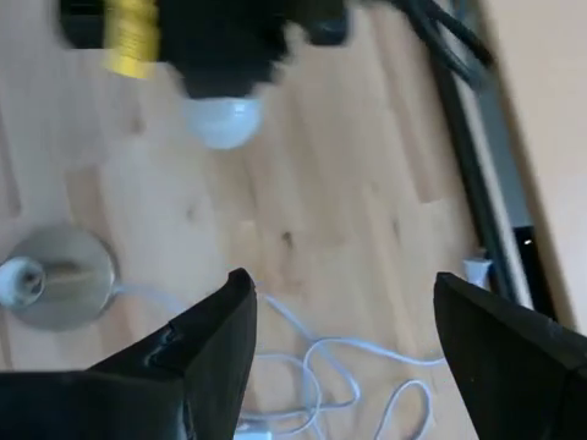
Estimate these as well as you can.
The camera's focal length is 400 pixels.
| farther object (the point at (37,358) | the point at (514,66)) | the point at (514,66) |
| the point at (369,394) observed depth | 41 cm |
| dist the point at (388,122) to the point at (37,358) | 43 cm |
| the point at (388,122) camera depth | 44 cm |
